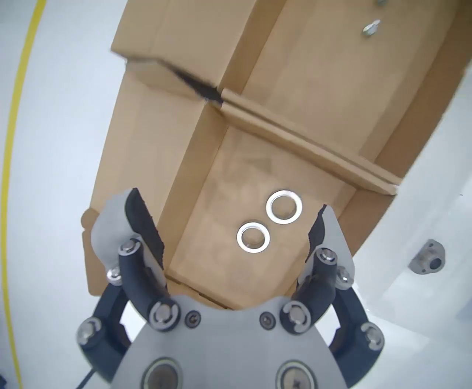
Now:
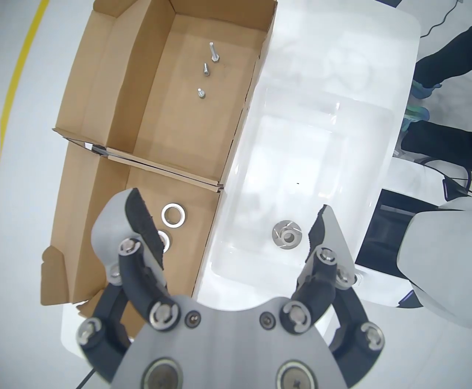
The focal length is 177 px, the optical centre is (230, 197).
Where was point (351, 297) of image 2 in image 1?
on the gripper
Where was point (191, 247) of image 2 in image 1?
[295, 251]
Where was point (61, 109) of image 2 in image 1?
[123, 23]
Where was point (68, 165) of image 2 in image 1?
[122, 108]
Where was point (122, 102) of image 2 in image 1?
[257, 12]
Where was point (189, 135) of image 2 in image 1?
[334, 92]
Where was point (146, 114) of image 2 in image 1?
[270, 45]
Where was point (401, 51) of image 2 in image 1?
out of view
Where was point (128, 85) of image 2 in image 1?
out of view
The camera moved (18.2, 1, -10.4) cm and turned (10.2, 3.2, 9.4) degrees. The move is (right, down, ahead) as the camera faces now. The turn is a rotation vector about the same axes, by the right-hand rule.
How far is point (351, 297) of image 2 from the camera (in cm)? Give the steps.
Same point in image 1: it moves with the camera, so can't triangulate
Estimated depth ≈ 7.4 cm
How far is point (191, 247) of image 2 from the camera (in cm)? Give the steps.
Same point in image 1: (295, 251)
Lens distortion: small
Without the rotation = (295, 251) rotated by (-10.2, -3.2, -9.4) degrees = (299, 275)
Shift in x = 299 - 191 = 108 px
Pixels from centre = 299 - 230 = 69 px
Depth = (focal length · move right - pixels from centre · move ahead) / shift = (177 · 18.2 - 69 · (-10.4)) / 108 = (3221.4 - (-717.6)) / 108 = 3939 / 108 = 36.5 cm
